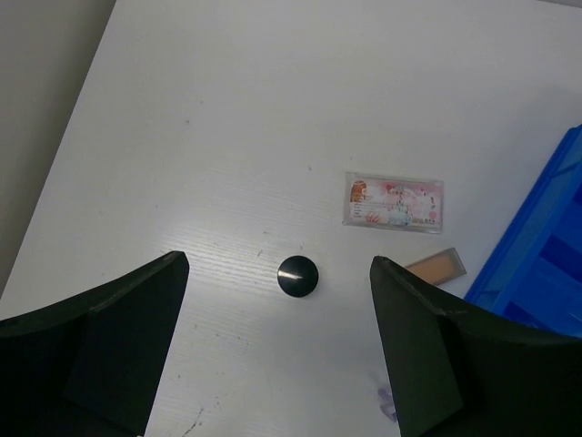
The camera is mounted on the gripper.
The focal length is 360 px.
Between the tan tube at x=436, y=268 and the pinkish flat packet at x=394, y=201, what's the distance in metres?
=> 0.092 meters
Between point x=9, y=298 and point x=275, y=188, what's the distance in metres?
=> 0.345 meters
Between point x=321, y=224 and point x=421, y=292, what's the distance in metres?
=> 0.328 meters
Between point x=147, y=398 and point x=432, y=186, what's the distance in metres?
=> 0.399 meters
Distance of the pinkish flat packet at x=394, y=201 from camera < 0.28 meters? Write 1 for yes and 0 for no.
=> 0
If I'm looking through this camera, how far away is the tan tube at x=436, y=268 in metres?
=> 0.388 meters
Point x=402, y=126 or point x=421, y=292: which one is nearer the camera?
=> Point x=421, y=292
